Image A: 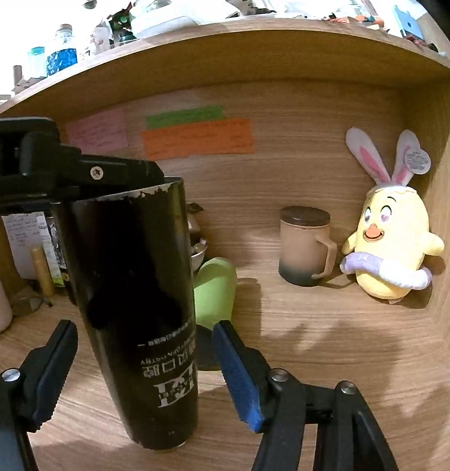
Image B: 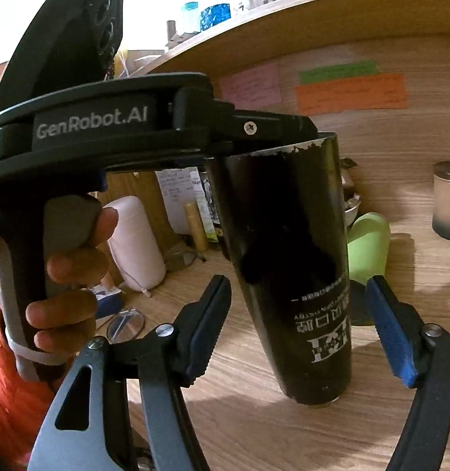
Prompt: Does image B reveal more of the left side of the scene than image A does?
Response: yes

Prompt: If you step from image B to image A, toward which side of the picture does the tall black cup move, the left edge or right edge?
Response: left edge

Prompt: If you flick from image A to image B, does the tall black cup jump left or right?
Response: right

